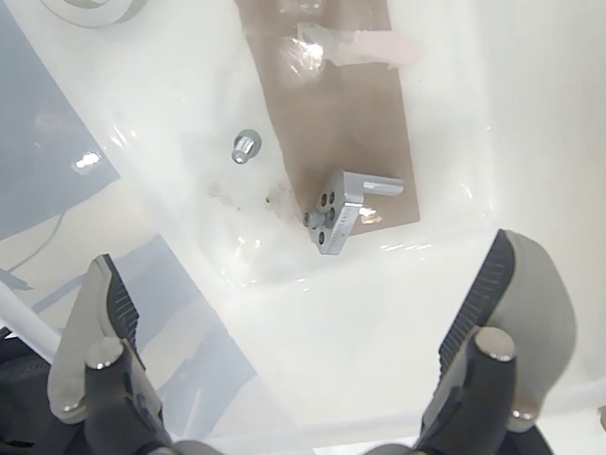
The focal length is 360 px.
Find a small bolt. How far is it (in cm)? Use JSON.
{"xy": [247, 146], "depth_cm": 16.9}
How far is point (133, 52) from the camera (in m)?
0.15
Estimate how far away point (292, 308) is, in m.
0.25
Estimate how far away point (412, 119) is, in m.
0.17
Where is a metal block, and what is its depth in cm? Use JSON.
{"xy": [345, 207], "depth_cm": 17.0}
